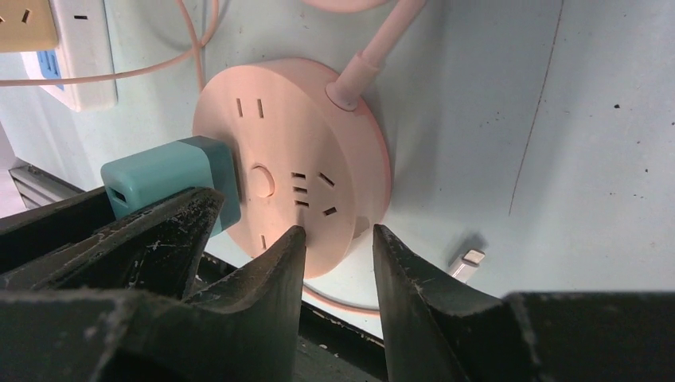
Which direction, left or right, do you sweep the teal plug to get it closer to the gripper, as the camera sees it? Right.
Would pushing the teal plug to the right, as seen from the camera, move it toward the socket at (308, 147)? Yes.
